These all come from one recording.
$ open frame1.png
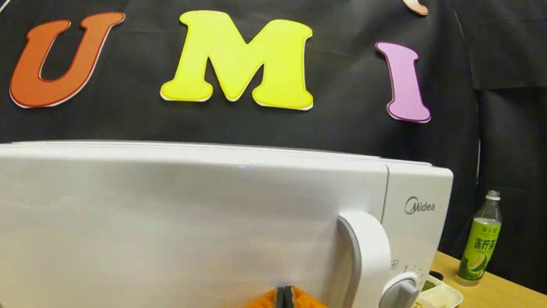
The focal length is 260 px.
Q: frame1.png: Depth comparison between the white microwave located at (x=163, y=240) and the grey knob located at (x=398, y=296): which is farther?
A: The grey knob.
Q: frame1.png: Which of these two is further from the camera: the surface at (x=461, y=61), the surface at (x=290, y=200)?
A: The surface at (x=461, y=61).
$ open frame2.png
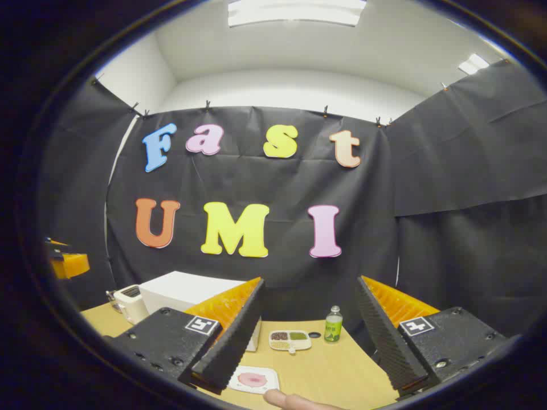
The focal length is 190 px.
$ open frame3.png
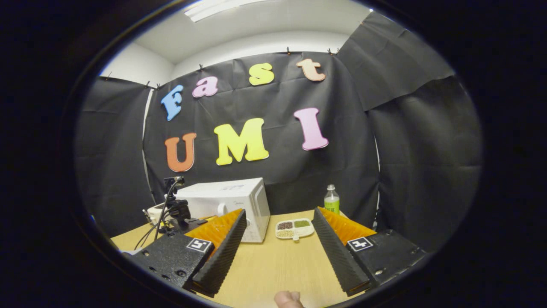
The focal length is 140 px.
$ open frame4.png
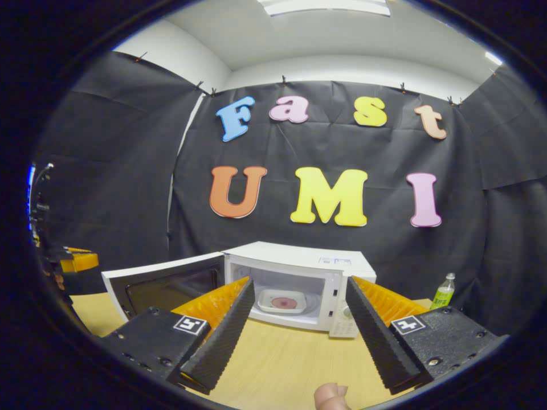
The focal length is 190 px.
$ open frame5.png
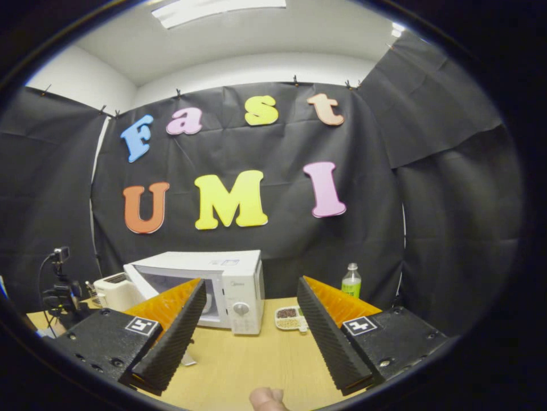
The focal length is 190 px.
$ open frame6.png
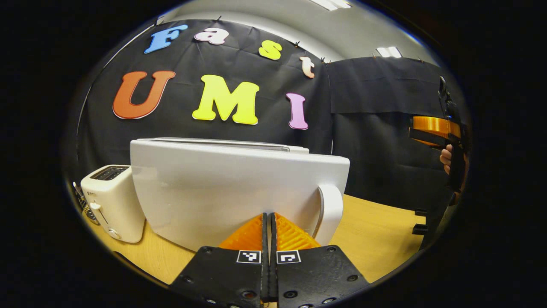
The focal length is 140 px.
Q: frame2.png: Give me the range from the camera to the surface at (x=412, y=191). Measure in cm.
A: 68.1 centimetres.
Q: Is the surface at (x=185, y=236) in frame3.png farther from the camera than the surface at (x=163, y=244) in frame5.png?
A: No.
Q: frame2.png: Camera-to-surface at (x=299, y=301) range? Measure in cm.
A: 75.9 centimetres.
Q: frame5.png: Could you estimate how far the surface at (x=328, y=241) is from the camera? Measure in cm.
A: 77.3 centimetres.
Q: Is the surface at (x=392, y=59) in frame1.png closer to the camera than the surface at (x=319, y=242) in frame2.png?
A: Yes.
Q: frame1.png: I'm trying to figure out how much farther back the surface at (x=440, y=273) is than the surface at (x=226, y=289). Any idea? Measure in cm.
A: 23.0 centimetres.
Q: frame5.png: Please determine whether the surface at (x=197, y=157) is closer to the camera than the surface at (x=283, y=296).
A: No.
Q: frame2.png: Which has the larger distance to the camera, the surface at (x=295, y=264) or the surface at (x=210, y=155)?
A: The surface at (x=210, y=155).
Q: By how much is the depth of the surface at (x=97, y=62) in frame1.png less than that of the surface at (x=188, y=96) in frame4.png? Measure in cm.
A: 50.3 centimetres.
